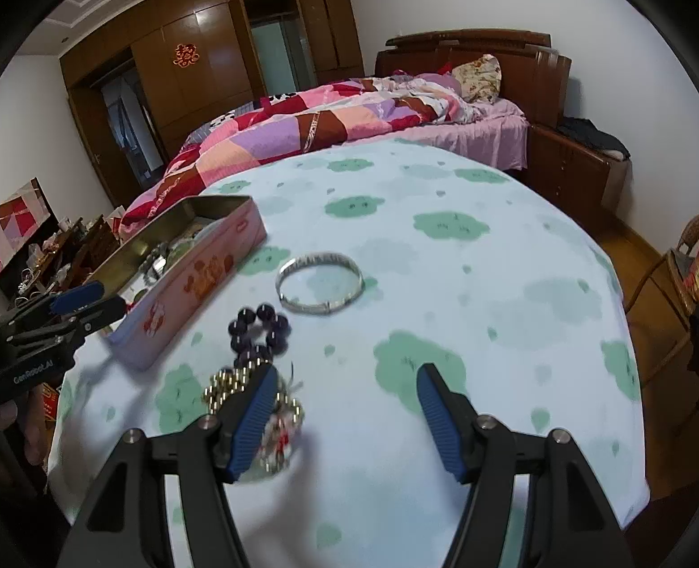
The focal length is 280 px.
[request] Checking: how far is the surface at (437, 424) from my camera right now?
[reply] 3.4 in
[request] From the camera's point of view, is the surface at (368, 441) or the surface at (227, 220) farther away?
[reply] The surface at (227, 220)
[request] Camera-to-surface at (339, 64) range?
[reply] 102.3 in
